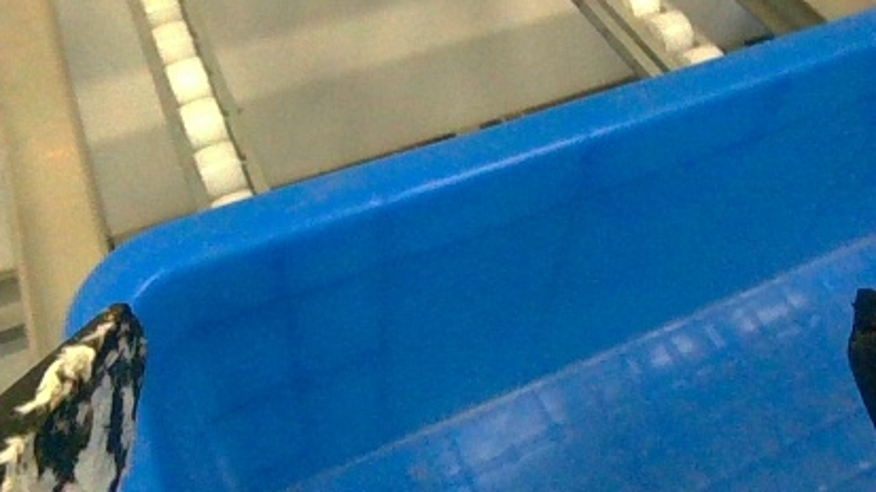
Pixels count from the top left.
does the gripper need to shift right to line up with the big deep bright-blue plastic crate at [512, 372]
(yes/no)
yes
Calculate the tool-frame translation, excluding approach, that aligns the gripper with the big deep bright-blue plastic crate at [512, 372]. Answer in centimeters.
2.3 centimeters right, 18.3 centimeters down
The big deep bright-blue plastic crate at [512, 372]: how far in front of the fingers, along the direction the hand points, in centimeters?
approx. 17.4 centimeters
